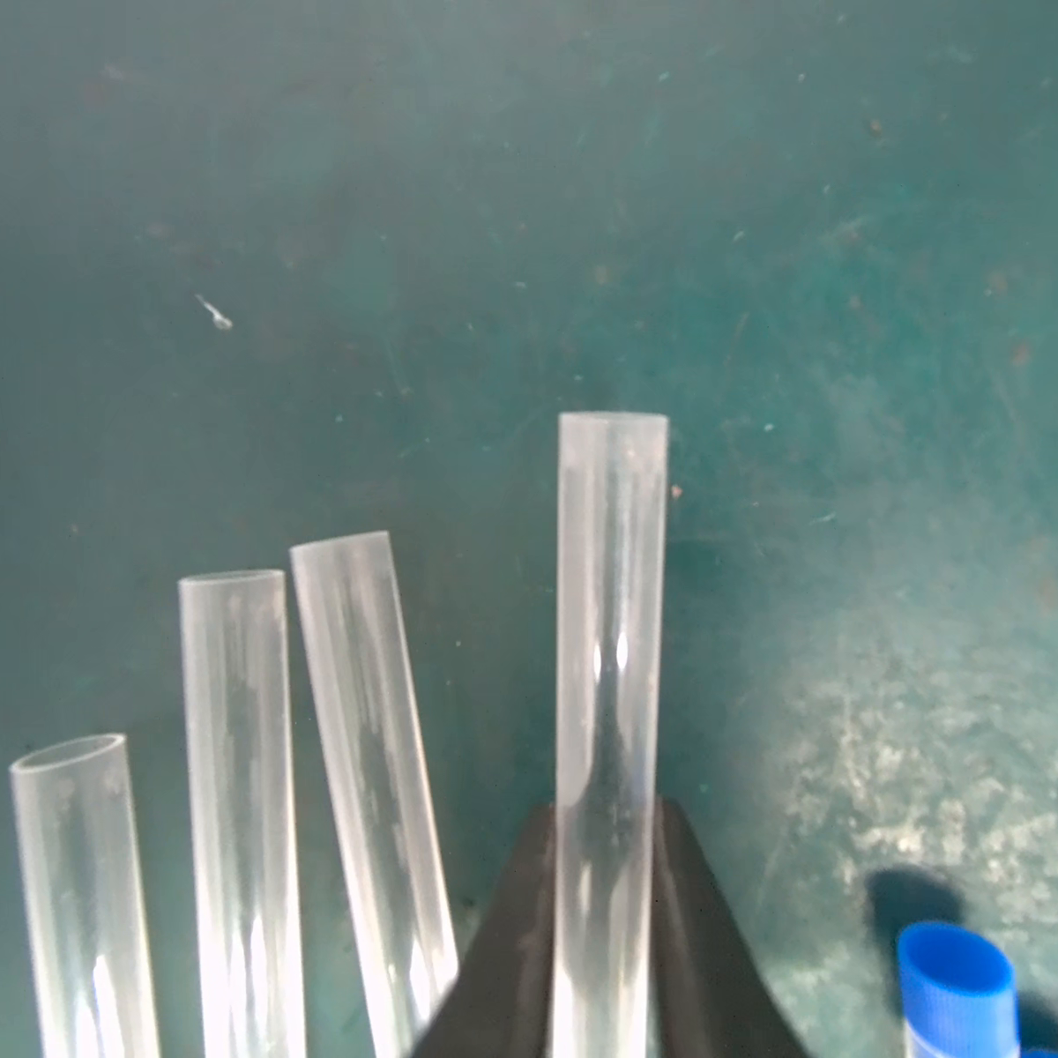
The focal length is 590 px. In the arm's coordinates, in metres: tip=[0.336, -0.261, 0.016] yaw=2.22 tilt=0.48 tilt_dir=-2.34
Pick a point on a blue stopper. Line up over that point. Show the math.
Blue stopper: at (957, 972)
Going straight down, the gripper lands at: (608, 837)
Error right in the picture ≈ 0.052 m
Error up in the picture ≈ -0.013 m
Picture right, in the arm's axes = (cos(yaw), sin(yaw)) = (cos(2.22), sin(2.22)) = (-0.605, 0.797)
Picture up, in the arm's axes = (-sin(yaw), cos(yaw)) = (-0.797, -0.605)
Move = error right × picture right + error up × picture up = 0.052 × (-0.605, 0.797) + (-0.013) × (-0.797, -0.605) = (-0.021, 0.049) m
New position = tip + move = (0.336, -0.261) + (-0.021, 0.049) = (0.315, -0.212) m
Length of the move = √((-0.021)² + 0.049²) = 0.053 m
Already lined up (within 0.02 m)? 0.053 ≥ 0.02, so no
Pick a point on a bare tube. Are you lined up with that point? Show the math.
Bare tube: at (345, 570)
Going straight down, the gripper lands at: (608, 837)
Error right in the picture ≈ -0.046 m
Error up in the picture ≈ 0.042 m
Picture right, in the arm's axes = (cos(yaw), sin(yaw)) = (cos(2.22), sin(2.22)) = (-0.605, 0.797)
Picture up, in the arm's axes = (-sin(yaw), cos(yaw)) = (-0.797, -0.605)
Move = error right × picture right + error up × picture up = -0.046 × (-0.605, 0.797) + 0.042 × (-0.797, -0.605) = (-0.006, -0.062) m
New position = tip + move = (0.336, -0.261) + (-0.006, -0.062) = (0.330, -0.323) m
Length of the move = √((-0.006)² + (-0.062)²) = 0.062 m
Lined up (within 0.02 m)? 0.062 ≥ 0.02, so no
